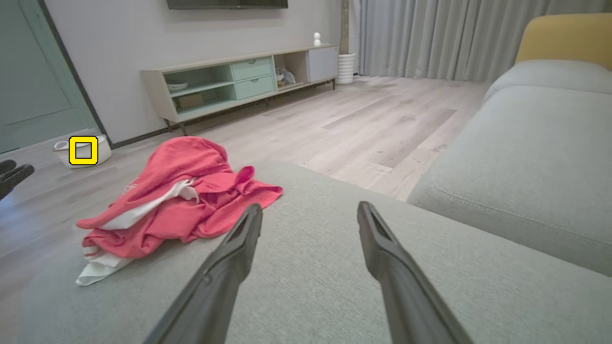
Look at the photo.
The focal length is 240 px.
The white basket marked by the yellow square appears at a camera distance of 1.5 m.
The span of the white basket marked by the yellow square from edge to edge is 0.2 m.
